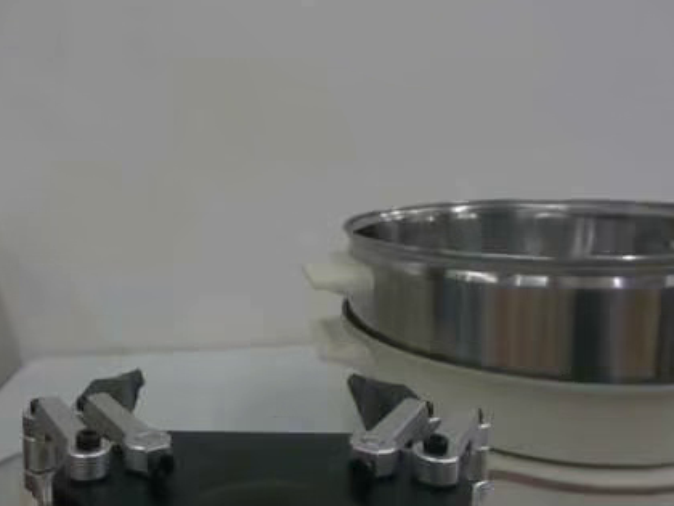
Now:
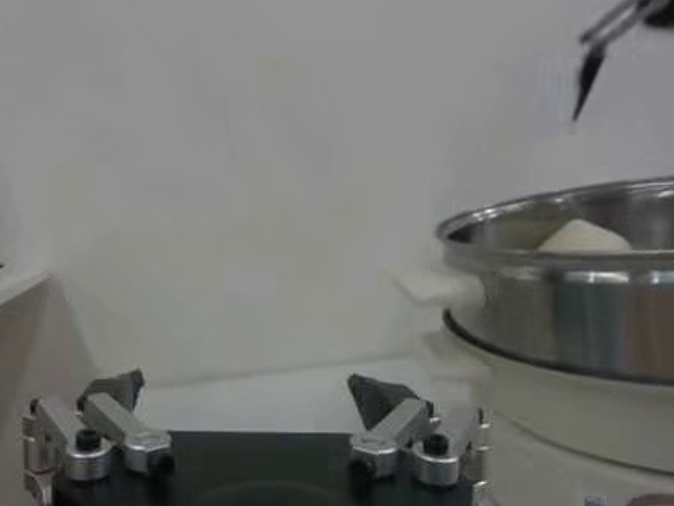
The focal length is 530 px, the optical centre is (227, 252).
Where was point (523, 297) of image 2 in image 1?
[408, 291]
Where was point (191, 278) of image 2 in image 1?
[119, 248]
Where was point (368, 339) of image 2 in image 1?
[284, 324]
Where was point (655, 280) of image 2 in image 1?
[518, 282]
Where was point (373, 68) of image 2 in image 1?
[316, 62]
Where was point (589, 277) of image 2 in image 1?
[467, 276]
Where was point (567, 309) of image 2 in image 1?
[445, 303]
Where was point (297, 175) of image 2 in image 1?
[233, 158]
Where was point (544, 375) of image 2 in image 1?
[420, 362]
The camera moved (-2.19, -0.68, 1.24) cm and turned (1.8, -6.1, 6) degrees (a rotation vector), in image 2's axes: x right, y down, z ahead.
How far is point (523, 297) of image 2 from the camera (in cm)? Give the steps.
Match in image 1: (408, 291)
Lens distortion: small
Corrected for the turn = (408, 291) rotated by (-1.8, 6.1, -6) degrees = (478, 287)
Shift in x = 478 - 523 = -45 px
Pixels from centre = 478 - 227 = 251 px
Depth = (focal length * move right - pixels from centre * move ahead) / shift = (530 * (-2.19) - 251 * 1.24) / (-45) = (-1160.7 - 311.24) / (-45) = -1471.94 / (-45) = 32.7 cm
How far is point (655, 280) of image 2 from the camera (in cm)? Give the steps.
Match in image 1: (518, 282)
Lens distortion: too large to triangulate
Depth ≈ 27.0 cm
